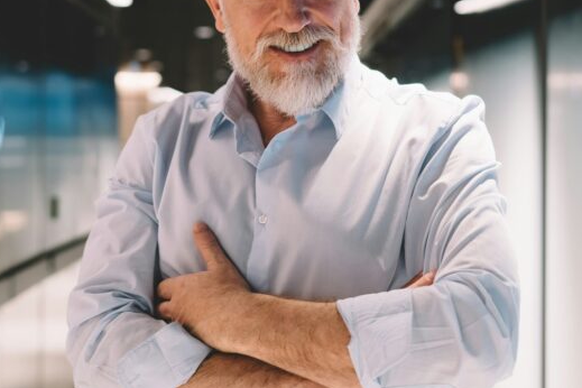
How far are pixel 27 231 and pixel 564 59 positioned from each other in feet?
12.5

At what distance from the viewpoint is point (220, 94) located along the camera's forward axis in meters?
1.67

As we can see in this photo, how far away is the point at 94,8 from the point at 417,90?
6981 mm

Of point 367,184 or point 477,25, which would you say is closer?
point 367,184

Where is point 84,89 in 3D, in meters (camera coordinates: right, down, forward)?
(-1.79, -0.91, 7.83)

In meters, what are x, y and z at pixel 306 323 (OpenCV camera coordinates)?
(0.02, 0.19, 1.37)

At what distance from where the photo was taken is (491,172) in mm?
1513

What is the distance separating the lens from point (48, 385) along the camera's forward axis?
251 inches

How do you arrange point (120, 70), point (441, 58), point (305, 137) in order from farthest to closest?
1. point (120, 70)
2. point (441, 58)
3. point (305, 137)

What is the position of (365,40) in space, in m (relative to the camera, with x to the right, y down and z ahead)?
(0.91, -1.89, 11.06)

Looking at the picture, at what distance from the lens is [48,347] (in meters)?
6.40

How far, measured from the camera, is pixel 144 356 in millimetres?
1441

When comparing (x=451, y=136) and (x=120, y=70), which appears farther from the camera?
(x=120, y=70)

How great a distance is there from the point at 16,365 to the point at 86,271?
417 cm

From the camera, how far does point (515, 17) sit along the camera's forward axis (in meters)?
3.56

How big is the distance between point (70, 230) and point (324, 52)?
5.94 metres

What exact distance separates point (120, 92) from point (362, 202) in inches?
350

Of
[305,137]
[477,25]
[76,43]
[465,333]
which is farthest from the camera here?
[76,43]

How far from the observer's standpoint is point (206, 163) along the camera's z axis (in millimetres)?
1619

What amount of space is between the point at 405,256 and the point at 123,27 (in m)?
9.01

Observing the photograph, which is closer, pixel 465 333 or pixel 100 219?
pixel 465 333

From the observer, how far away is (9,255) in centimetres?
530

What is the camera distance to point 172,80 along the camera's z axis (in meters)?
12.9
